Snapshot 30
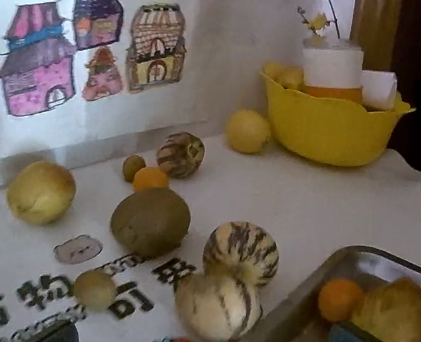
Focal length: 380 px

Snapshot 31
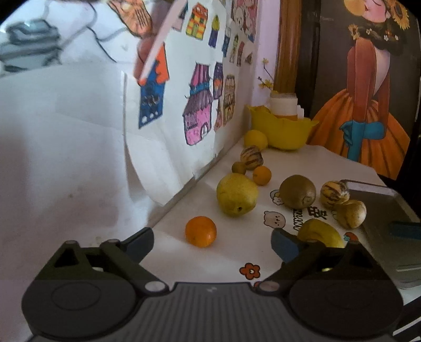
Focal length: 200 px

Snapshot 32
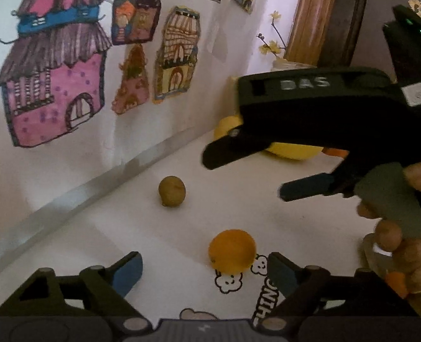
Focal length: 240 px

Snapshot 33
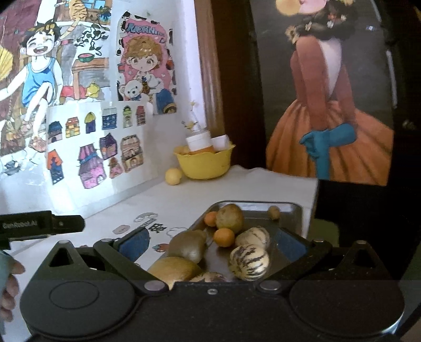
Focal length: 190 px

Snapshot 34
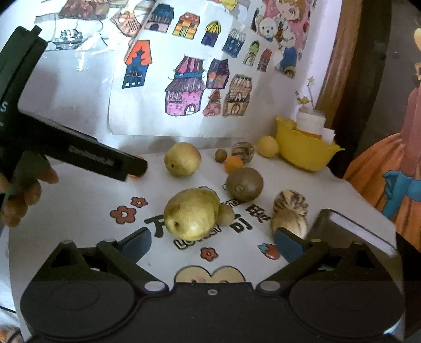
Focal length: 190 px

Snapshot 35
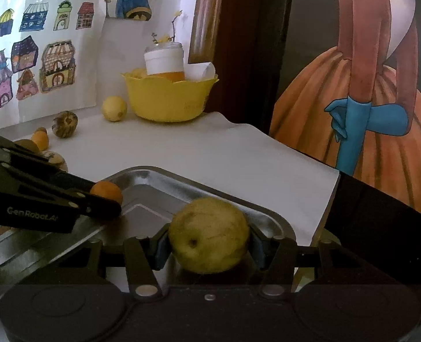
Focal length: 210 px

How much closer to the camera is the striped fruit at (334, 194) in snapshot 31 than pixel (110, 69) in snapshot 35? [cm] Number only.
15.2
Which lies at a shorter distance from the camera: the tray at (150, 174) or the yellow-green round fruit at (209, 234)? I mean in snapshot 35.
yellow-green round fruit
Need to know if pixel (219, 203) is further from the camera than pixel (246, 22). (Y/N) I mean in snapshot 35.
N
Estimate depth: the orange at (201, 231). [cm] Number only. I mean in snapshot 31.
19.5
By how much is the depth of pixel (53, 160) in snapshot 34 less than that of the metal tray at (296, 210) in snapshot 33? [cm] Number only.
13.8
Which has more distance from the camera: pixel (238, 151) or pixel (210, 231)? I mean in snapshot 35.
pixel (238, 151)
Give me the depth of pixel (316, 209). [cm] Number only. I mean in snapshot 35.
24.7
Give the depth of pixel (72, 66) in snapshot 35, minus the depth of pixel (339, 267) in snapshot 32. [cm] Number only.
14.5
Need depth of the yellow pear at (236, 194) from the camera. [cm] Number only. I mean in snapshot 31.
23.3
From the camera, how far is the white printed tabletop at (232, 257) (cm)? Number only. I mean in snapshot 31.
19.5
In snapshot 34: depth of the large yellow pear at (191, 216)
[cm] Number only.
18.2
